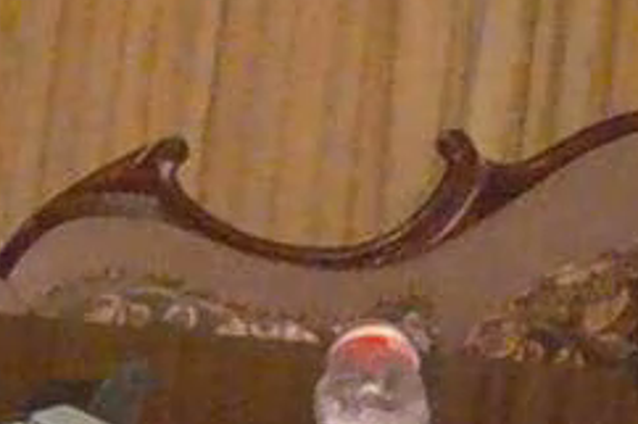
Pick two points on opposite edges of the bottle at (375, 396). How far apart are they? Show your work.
Physical size ≈ 6.5 cm
Edges: (316, 409), (424, 387)
Size in the image = √((424 - 316)² + (409 - 387)²) = 110 px
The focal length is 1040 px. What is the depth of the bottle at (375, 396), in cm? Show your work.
Distance from the camera = focal length · physical size / size in the image = 1040 · 6.5 / 110 = 61.5 cm
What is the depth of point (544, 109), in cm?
263.4
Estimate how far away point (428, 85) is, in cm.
257.3
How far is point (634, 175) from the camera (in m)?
2.080
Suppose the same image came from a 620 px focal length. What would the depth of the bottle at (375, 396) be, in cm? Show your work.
Distance from the camera = focal length · physical size / size in the image = 620 · 6.5 / 110 = 36.6 cm
